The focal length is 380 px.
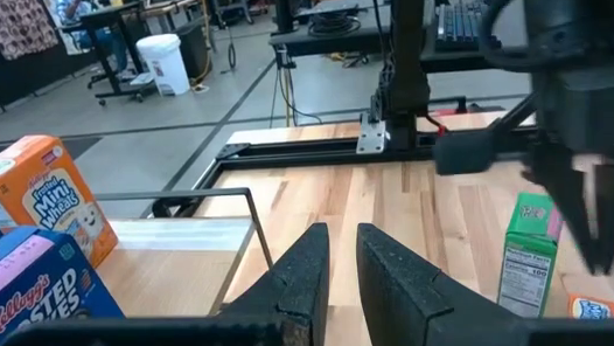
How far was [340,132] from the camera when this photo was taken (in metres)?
0.822

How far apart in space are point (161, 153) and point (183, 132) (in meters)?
0.337

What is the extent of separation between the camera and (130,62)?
443.0 cm

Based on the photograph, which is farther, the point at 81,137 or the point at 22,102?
the point at 22,102

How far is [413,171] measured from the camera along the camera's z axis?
0.665 metres

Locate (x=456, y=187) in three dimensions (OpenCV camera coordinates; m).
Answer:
(0.240, 0.023, 0.604)

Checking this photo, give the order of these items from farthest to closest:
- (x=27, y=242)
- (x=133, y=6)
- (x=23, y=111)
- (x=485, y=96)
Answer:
(x=23, y=111), (x=133, y=6), (x=485, y=96), (x=27, y=242)

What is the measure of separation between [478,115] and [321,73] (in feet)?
10.836

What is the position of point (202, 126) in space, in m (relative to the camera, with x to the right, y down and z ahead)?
(-0.882, -0.390, 3.197)

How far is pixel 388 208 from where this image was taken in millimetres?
589

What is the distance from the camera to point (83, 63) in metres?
5.536

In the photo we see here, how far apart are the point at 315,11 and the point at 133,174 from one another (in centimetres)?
202.0

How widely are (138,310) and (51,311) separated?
0.125 m

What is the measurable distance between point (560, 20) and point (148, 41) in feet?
13.801

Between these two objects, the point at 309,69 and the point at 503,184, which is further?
the point at 309,69

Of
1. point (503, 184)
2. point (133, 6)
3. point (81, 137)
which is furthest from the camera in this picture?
point (133, 6)

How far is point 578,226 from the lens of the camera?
24.0 centimetres

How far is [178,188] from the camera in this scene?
2413mm

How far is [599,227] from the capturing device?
0.789 ft

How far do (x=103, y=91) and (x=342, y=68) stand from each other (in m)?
2.942

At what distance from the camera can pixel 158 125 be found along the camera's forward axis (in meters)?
3.400

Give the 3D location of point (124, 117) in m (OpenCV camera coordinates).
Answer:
(-1.829, -0.556, 3.775)

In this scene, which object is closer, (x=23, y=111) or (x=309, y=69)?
(x=309, y=69)
